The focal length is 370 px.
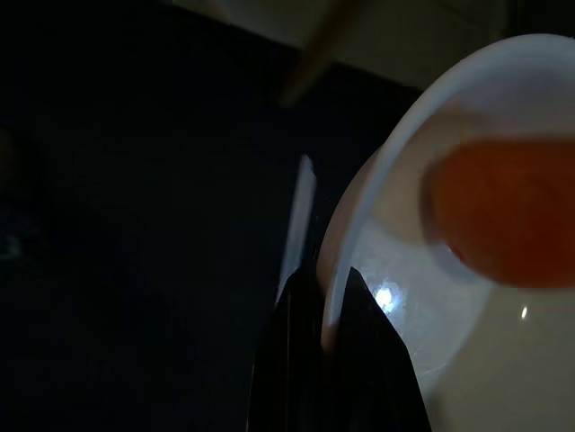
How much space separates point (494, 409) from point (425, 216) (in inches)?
3.32

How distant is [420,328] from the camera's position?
14.4cm

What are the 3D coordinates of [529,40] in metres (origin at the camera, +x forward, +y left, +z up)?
(0.078, -0.053, 0.037)

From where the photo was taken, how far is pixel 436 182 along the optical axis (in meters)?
0.129

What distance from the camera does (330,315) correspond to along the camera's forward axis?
0.240 ft

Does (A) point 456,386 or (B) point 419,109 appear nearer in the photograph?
(B) point 419,109

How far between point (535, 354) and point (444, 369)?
0.124ft

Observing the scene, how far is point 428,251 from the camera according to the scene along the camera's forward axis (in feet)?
0.458

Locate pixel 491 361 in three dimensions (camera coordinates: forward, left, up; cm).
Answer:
(15.3, -8.7, -6.3)

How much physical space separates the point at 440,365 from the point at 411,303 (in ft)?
0.119

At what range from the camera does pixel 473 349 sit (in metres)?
0.156

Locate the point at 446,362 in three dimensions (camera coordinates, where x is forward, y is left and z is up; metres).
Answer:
(0.154, -0.068, -0.064)

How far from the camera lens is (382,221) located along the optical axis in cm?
12.7

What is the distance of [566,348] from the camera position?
0.485ft

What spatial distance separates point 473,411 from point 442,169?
99 millimetres

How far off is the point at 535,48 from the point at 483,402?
13.4 centimetres

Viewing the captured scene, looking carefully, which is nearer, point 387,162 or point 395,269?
point 387,162

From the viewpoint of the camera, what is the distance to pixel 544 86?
0.096 meters

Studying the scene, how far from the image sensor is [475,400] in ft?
0.482

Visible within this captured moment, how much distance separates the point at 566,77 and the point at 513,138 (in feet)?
0.100

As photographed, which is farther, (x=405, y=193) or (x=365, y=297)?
(x=405, y=193)
